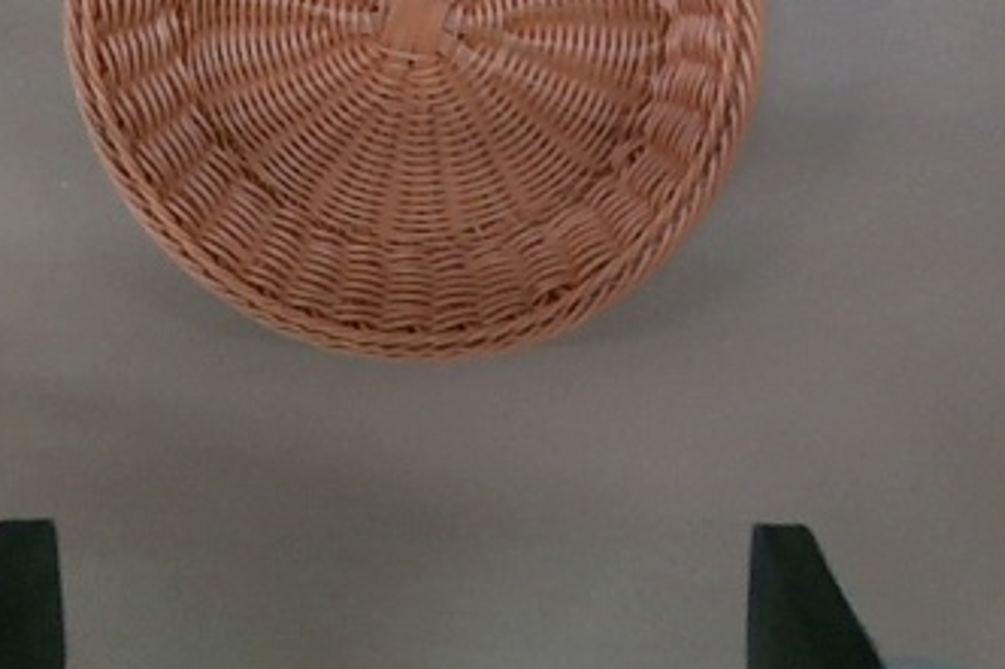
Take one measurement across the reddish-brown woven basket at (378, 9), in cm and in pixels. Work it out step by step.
Actual size ≈ 28.8 cm
Opposite edges: (68, 9), (758, 9)
Size in the image = 758 - 68 = 690 px
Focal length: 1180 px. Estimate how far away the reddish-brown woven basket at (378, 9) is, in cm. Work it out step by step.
Depth = focal length * actual size / size in the image = 1180 * 28.8 / 690 = 49.3 cm
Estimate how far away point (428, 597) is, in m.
0.620
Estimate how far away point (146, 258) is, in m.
0.580
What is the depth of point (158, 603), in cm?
62.7
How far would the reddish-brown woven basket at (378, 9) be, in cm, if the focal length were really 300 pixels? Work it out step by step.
Depth = focal length * actual size / size in the image = 300 * 28.8 / 690 = 12.5 cm
